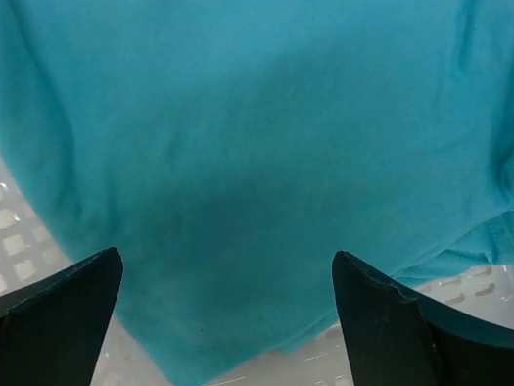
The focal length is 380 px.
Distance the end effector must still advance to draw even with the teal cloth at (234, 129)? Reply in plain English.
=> Along the tool axis, the teal cloth sits beyond the tool tip by 0.046m.
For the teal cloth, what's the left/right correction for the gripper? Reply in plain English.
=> The side-to-side move that centers the gripper on the teal cloth is 0.003m to the right.
